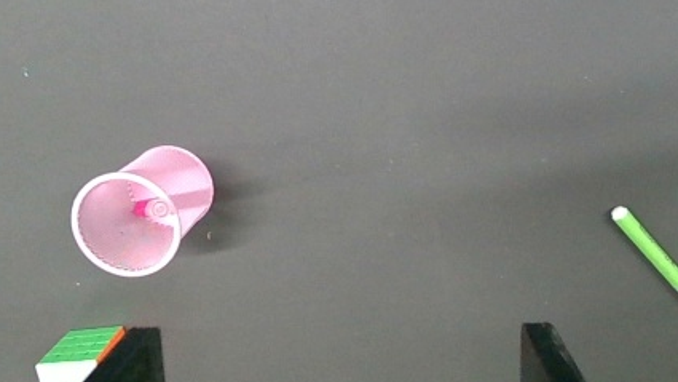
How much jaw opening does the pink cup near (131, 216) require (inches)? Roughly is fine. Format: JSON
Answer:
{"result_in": 3}
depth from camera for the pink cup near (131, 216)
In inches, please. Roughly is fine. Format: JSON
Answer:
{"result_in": 23}
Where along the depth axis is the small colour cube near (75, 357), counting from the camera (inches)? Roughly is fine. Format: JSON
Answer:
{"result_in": 23}
